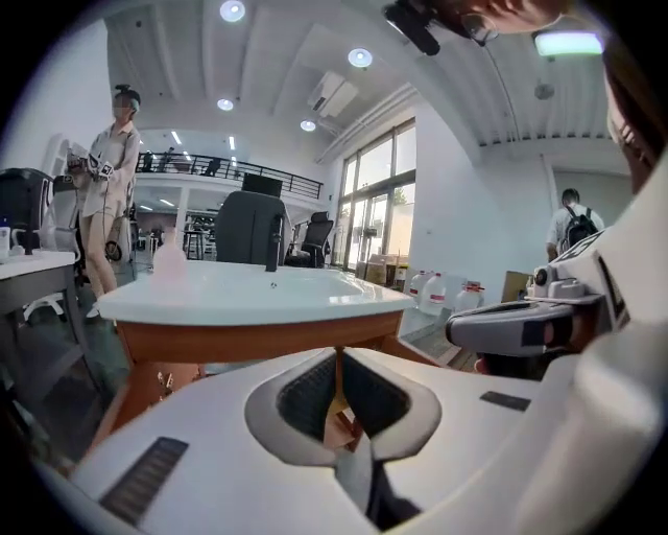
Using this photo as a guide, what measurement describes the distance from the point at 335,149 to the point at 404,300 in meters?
6.885

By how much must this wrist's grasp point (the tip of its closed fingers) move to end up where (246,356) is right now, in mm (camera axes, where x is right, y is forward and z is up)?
(-149, 100, -84)

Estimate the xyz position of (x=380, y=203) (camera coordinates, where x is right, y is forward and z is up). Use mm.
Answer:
(1217, 4090, 1836)

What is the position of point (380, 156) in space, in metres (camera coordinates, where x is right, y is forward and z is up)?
(1.333, 4.090, 3.439)

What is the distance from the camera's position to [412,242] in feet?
9.410

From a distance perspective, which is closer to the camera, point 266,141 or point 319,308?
point 319,308

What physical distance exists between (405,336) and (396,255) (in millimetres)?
2370

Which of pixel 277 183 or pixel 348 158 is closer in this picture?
pixel 277 183

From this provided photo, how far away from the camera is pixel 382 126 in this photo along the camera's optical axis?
3642 millimetres

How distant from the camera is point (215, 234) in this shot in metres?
0.718

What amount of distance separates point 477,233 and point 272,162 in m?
6.813

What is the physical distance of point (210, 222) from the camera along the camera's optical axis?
4885 mm

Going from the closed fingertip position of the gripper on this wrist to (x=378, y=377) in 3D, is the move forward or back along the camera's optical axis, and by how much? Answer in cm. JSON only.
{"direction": "back", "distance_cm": 3.5}

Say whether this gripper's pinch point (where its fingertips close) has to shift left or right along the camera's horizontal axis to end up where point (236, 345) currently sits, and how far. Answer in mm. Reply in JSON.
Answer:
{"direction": "left", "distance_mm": 158}

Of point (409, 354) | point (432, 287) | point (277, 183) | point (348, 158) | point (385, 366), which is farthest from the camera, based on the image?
point (348, 158)

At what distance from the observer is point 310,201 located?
617.4cm

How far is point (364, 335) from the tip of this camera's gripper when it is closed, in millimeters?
250

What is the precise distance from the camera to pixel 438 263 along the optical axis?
7.967 feet

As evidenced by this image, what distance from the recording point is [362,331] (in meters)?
0.327

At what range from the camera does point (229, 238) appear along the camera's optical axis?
741 millimetres

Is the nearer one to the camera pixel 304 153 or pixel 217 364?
pixel 217 364

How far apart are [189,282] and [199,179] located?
6.596 meters

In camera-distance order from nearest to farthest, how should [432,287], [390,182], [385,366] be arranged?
[385,366], [432,287], [390,182]

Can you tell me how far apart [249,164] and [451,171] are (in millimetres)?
6362

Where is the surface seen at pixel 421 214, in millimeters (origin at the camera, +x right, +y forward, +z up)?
(1623, 2724, 1052)

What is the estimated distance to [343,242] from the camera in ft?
17.661

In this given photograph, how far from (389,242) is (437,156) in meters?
2.195
